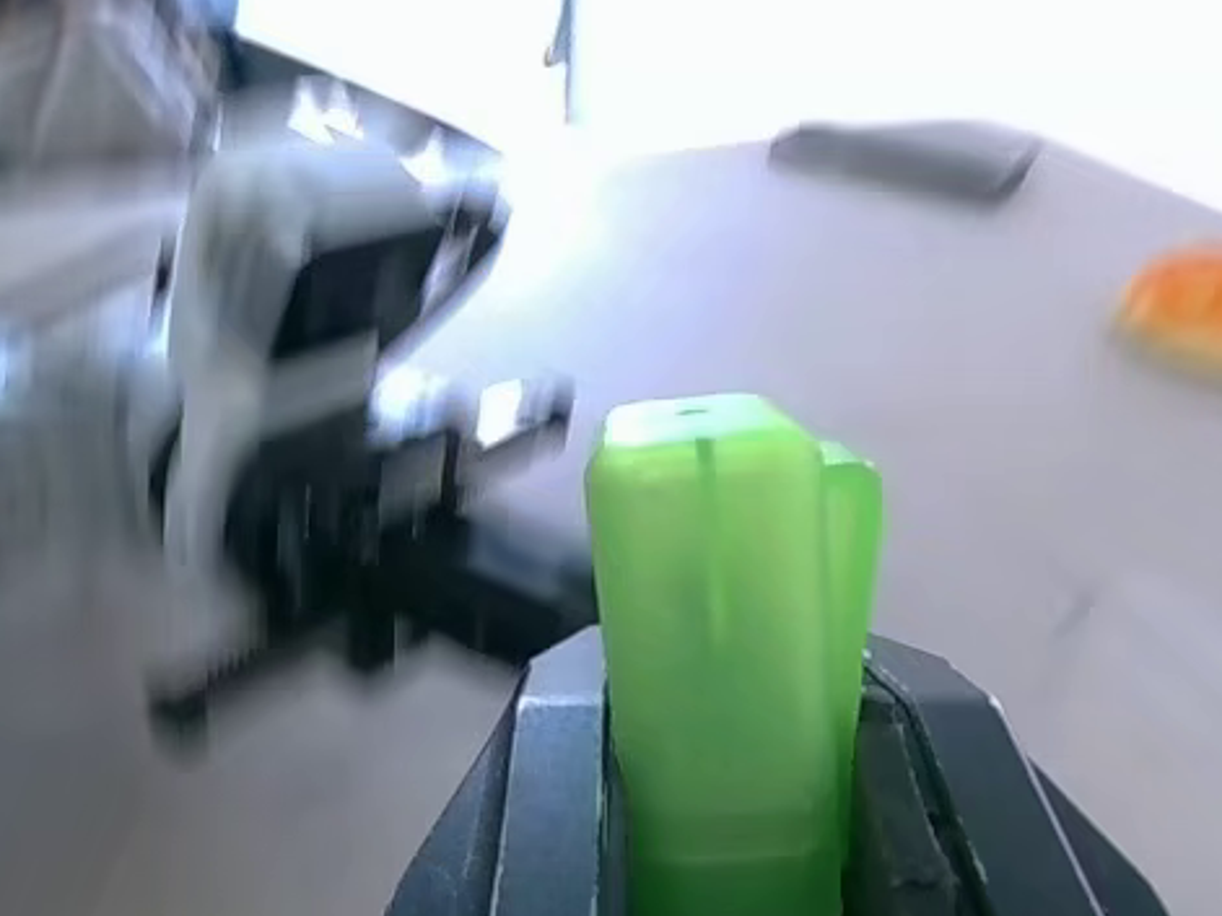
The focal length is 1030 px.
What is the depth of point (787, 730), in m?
0.068
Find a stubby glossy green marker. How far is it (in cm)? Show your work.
Pixel: (732, 525)
Endpoints: (611, 685), (859, 662)
Apparent size = √((859 - 611)² + (685 - 662)²) = 249 px
Actual size ≈ 1.7 cm
Depth = focal length · actual size / apparent size = 1030 · 1.7 / 249 = 7.0 cm
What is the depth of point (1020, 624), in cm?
34.6
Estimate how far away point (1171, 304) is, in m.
0.521
